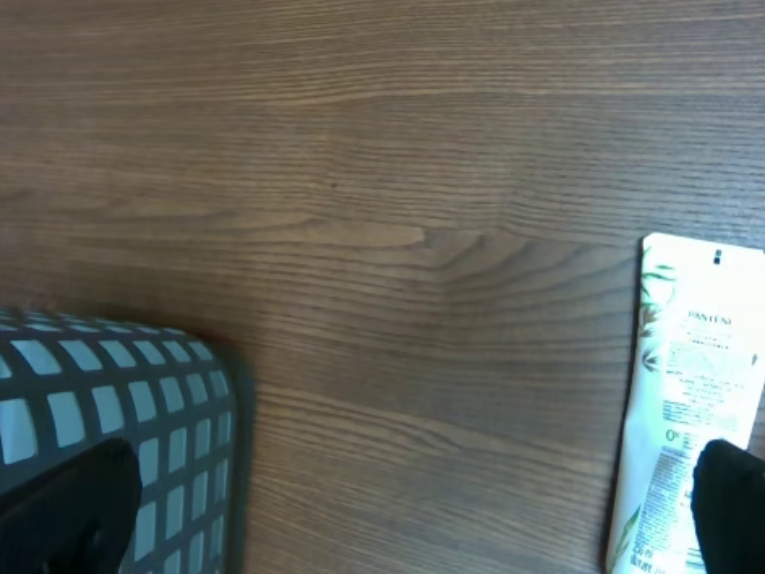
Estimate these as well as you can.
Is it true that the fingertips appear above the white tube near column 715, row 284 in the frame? no
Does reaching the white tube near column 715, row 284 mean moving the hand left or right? right
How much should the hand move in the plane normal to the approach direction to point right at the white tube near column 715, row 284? right: 16.4cm, down: 5.1cm
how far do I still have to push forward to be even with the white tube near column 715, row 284 approximately 18.1cm
